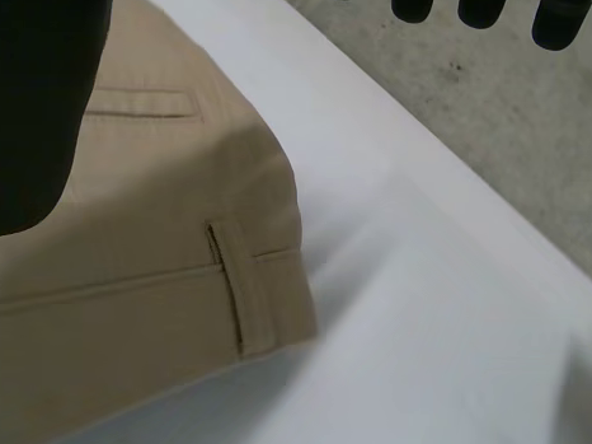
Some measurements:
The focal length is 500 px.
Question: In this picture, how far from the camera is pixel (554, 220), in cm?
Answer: 56.8 centimeters

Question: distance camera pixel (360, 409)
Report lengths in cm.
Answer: 24.1 centimeters

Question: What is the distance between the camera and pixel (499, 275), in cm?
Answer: 42.8 centimeters

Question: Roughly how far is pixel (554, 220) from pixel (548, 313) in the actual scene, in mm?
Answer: 177 millimeters

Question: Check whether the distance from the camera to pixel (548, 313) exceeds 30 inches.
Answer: no

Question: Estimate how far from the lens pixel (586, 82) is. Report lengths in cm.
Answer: 50.8 centimeters

